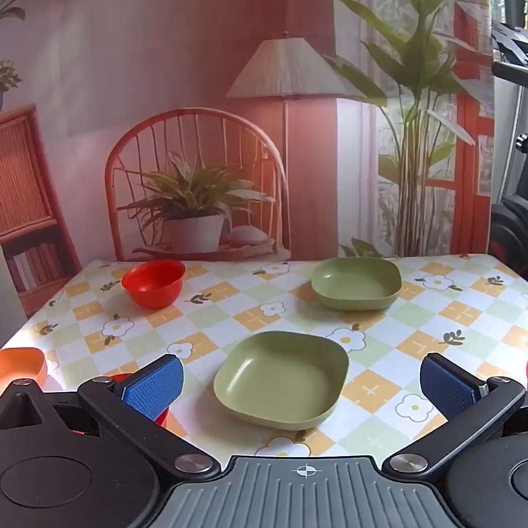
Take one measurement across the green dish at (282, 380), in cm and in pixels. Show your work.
Real size ≈ 14.6 cm
Edge pixels: (222, 365), (340, 392)
Apparent size = sqrt((340 - 222)^2 + (392 - 365)^2) = 121 px
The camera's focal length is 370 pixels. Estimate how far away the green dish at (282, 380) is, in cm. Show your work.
Depth = focal length * real size / apparent size = 370 * 14.6 / 121 = 44.6 cm
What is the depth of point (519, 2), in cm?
87.5
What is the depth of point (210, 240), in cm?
84.0
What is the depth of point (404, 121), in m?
0.743
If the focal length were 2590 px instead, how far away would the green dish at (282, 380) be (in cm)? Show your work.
Depth = focal length * real size / apparent size = 2590 * 14.6 / 121 = 312.5 cm
